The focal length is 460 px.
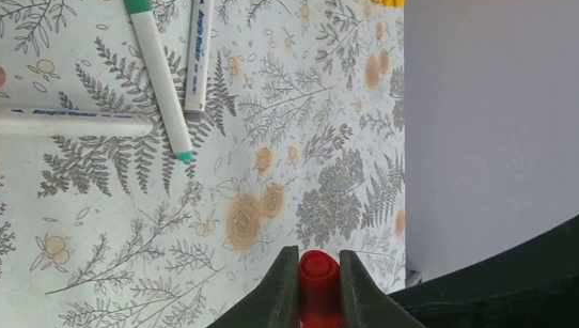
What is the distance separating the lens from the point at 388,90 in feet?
1.994

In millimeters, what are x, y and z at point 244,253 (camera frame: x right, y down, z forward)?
(-37, 74, 378)

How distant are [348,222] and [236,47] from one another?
0.849ft

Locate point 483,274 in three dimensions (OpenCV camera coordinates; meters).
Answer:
(0.066, 0.037, 0.148)

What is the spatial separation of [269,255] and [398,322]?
0.330 meters

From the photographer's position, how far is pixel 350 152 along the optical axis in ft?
1.738

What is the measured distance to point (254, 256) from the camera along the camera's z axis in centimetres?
38.9

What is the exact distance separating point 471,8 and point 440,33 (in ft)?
0.177

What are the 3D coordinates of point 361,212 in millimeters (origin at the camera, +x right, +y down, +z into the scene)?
(90, 60, 562)

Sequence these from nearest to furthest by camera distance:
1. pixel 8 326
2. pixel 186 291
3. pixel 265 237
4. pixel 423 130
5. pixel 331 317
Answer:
pixel 331 317 → pixel 8 326 → pixel 186 291 → pixel 265 237 → pixel 423 130

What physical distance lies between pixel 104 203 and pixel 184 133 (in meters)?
0.066

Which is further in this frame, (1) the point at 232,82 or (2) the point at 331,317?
(1) the point at 232,82

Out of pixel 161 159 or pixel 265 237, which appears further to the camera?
pixel 265 237

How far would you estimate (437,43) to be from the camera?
0.675 meters

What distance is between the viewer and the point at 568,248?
0.135m

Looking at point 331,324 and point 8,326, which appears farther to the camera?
point 8,326

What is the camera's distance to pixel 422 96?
705 mm

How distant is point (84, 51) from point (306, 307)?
20.0 cm

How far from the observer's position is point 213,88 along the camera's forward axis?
34.0 centimetres

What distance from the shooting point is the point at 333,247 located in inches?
19.91

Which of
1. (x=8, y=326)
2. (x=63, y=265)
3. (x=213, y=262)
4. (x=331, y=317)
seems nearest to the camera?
(x=331, y=317)

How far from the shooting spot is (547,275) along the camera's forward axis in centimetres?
13.5
